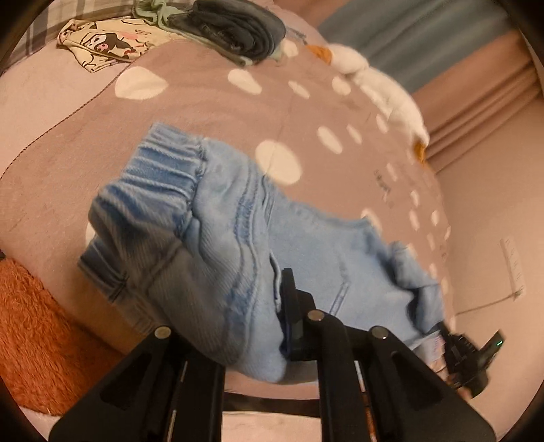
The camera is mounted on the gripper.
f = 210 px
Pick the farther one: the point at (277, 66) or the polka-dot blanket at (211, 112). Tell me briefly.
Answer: The point at (277, 66), I'd say.
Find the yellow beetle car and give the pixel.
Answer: I'd need a view that shows the yellow beetle car, and this one doesn't.
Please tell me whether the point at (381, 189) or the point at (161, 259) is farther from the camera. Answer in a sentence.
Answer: The point at (381, 189) is the farther one.
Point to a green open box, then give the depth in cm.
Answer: I don't see a green open box.
